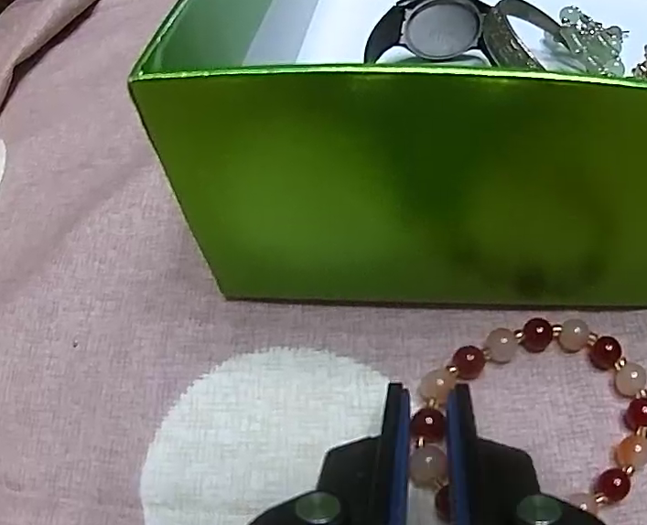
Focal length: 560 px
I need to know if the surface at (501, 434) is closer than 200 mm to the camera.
Yep.
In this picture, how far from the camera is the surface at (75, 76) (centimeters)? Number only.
24.1
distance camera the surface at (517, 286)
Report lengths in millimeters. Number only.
133
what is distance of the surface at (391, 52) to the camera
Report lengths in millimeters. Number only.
213
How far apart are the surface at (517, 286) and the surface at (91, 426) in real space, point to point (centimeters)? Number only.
11.7
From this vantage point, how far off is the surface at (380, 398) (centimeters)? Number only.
13.3
